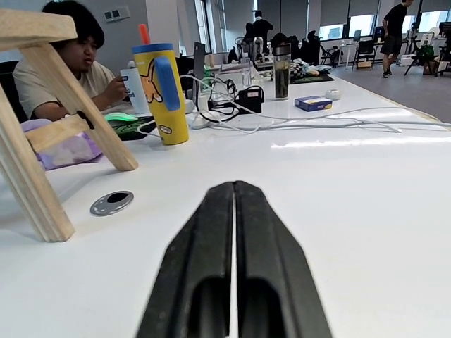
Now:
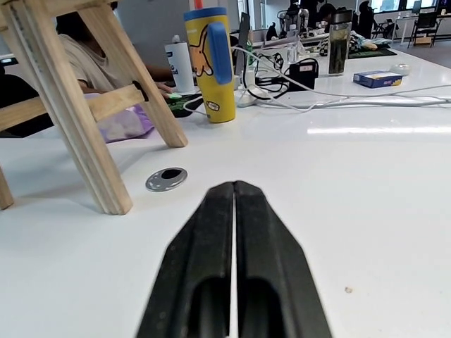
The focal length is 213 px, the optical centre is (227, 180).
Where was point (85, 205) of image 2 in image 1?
[26, 234]
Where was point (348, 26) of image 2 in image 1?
[288, 58]
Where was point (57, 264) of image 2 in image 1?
out of view
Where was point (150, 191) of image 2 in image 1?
[94, 216]
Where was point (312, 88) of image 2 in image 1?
[258, 112]
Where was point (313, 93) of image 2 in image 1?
[258, 116]
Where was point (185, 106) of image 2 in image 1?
[139, 129]
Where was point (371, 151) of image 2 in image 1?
[297, 168]
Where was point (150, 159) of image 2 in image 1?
[99, 183]
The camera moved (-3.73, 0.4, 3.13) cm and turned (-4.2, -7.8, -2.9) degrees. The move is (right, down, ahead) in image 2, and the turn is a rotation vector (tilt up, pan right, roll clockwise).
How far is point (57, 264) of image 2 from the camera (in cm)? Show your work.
In image 1: out of view, so can't triangulate
Depth by eye ~ 19.8 cm
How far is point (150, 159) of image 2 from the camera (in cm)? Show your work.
In image 1: (99, 183)
Lens distortion: small
With the camera's turn undone = (99, 183) rotated by (4.2, 7.8, 2.9) degrees = (136, 162)
Shift in x = 136 - 150 = -14 px
Pixels from centre = 136 - 227 = -91 px
Depth = (focal length * move right - pixels from centre * move ahead) / shift = (213 * (-3.73) - (-91) * 3.13) / (-14) = (-794.49 - (-284.83)) / (-14) = -509.66 / (-14) = 36.4 cm
